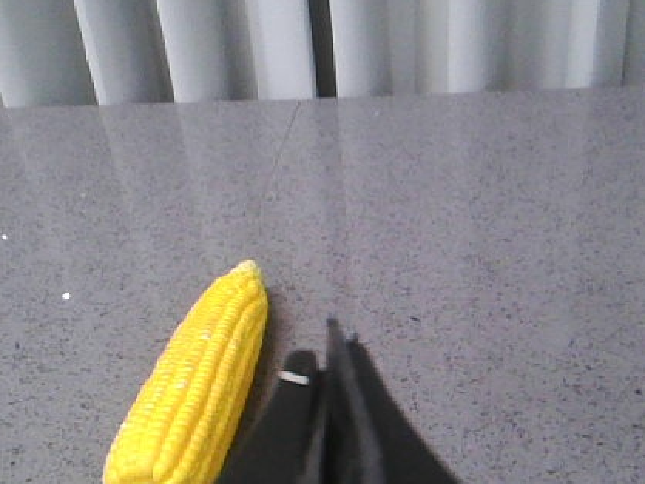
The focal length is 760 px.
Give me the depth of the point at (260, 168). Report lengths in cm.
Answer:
65.3 centimetres
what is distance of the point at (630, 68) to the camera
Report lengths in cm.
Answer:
75.5 centimetres
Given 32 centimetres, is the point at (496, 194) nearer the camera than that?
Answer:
No
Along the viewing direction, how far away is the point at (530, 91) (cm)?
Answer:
75.1 centimetres
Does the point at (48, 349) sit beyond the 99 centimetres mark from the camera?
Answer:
No
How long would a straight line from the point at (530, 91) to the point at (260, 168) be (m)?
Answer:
0.291 metres
